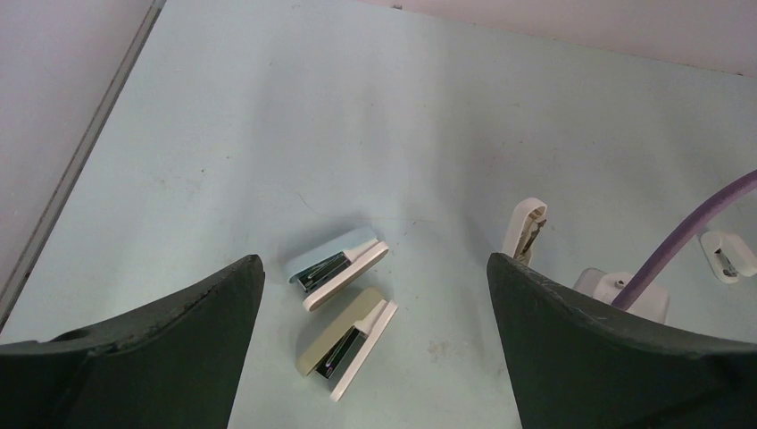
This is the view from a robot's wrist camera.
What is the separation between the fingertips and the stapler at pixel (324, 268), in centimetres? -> Approximately 23.7 centimetres.
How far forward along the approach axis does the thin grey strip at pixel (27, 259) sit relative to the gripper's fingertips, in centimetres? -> 12.0 centimetres.
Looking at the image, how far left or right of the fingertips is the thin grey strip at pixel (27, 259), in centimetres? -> Looks like 33.8 centimetres to the left.
